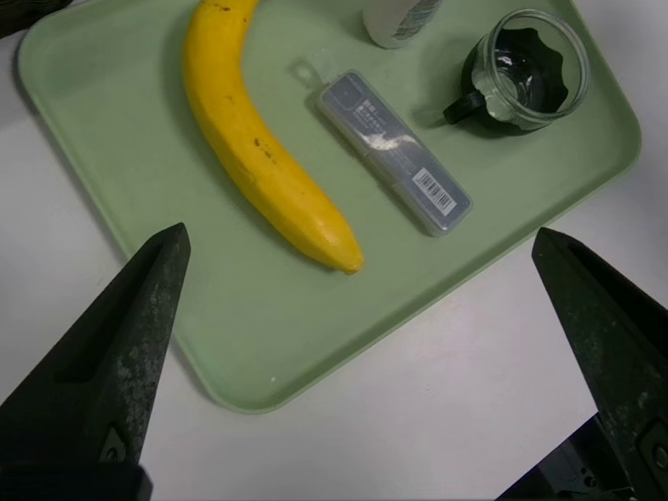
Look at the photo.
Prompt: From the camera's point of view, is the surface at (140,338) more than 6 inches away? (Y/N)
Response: N.

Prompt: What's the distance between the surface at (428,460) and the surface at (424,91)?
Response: My estimate is 10.1 inches.

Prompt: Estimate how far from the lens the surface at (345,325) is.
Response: 11.9 inches or so.

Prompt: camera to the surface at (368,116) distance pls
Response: It's about 12.1 inches away.

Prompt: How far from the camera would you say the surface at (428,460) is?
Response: Roughly 12.1 inches from the viewpoint.

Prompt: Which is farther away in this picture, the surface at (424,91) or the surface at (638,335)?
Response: I think the surface at (424,91).

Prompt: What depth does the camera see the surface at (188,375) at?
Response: The camera is 10.8 inches from the surface at (188,375).

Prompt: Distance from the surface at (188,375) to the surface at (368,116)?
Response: Approximately 7.8 inches.

